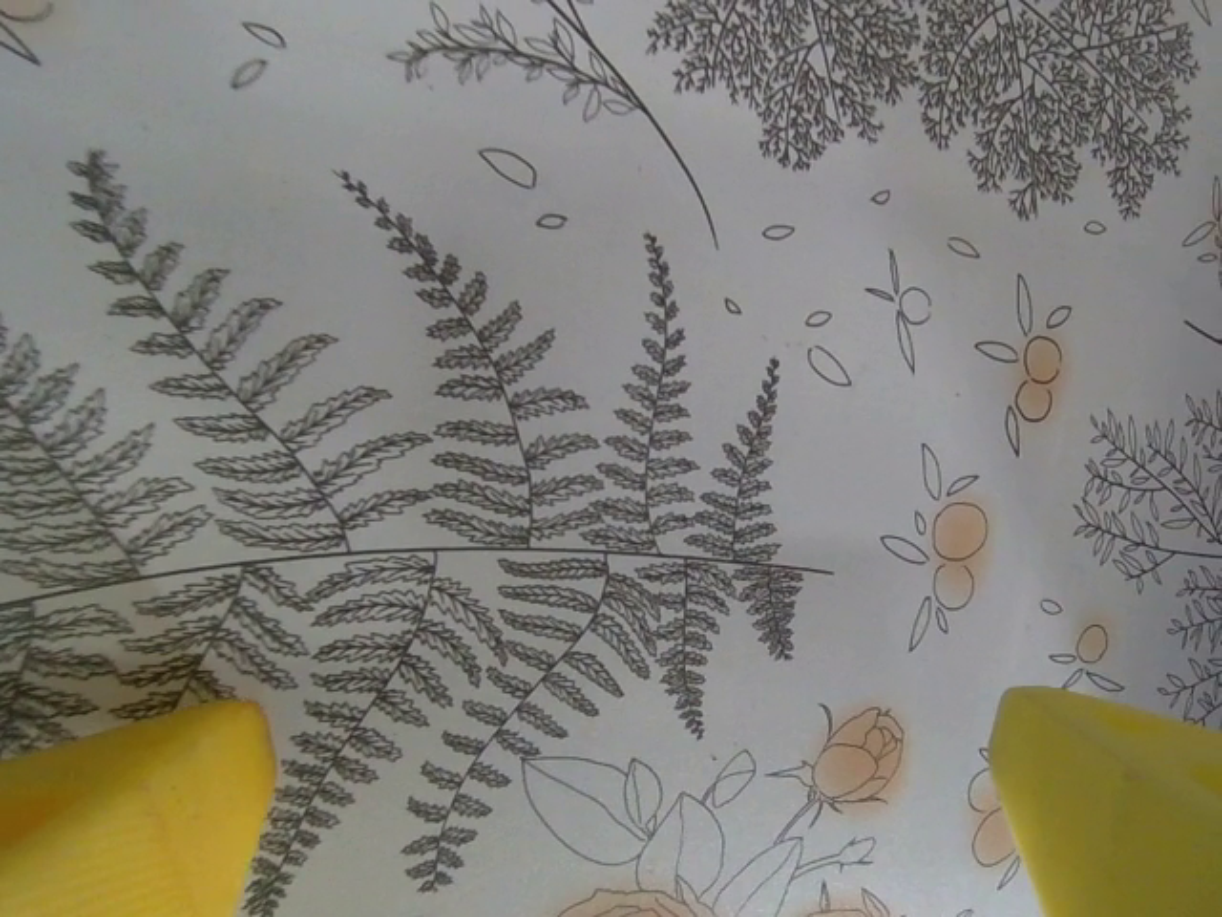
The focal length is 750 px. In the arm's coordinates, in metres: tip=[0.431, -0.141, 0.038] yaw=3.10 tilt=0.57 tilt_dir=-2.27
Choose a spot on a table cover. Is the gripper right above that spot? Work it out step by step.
Table cover: pixel (573, 287)
Going straight down, the gripper lands at: (583, 686)
Error right in the image ≈ 0.000 m
Error up in the image ≈ 0.060 m
Image right, in the arm's axes = (cos(yaw), sin(yaw)) = (cos(3.10), sin(3.10)) = (-0.999, 0.042)
Image up, in the arm's axes = (-sin(yaw), cos(yaw)) = (-0.042, -0.999)
Move = error right · image right + error up · image up = 0.000 · (-0.999, 0.042) + 0.060 · (-0.042, -0.999) = (-0.003, -0.060) m
Goal = tip + move = (0.431, -0.141) + (-0.003, -0.060) = (0.428, -0.201) m
Distance to move = √((-0.003)² + (-0.060)²) = 0.060 m
Lined up (within 0.02 m)? 0.060 ≥ 0.02, so no
